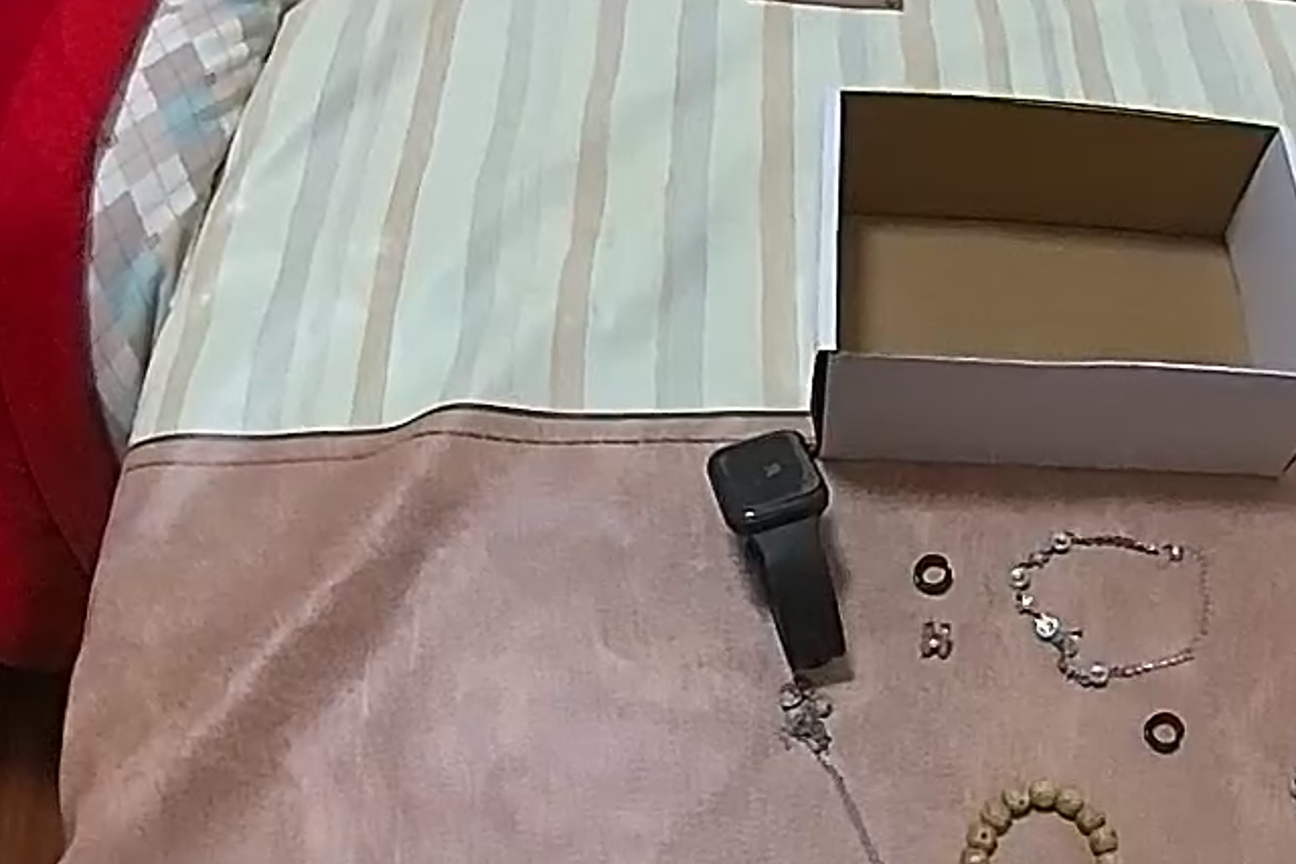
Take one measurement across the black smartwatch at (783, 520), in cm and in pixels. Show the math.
Real span: about 8.1 cm
Opposite edges: (750, 438), (842, 667)
Apparent span = sqrt((842 - 750)^2 + (667 - 438)^2) = 247 px
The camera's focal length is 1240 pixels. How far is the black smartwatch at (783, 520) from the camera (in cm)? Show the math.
Distance = focal length * real span / apparent span = 1240 * 8.1 / 247 = 40.7 cm
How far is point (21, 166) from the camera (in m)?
0.442
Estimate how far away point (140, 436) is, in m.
0.450
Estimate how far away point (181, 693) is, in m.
0.403
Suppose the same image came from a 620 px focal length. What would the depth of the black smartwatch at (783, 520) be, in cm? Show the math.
Distance = focal length * real span / apparent span = 620 * 8.1 / 247 = 20.3 cm
